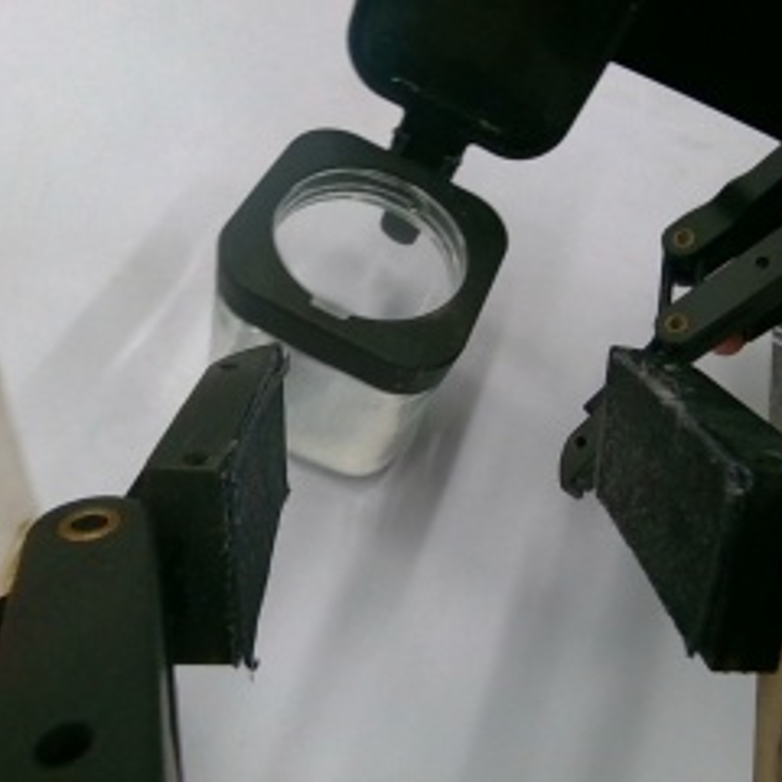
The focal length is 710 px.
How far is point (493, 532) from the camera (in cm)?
25.6
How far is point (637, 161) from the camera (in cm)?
37.7
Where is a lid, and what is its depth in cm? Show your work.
Location: (487, 63)
Edges: (363, 81), (597, 81)
Size in the image = 597 − 363 = 234 px
True size ≈ 6.9 cm
Depth = focal length × true size / size in the image = 710 × 6.9 / 234 = 20.9 cm
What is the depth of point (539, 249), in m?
0.329
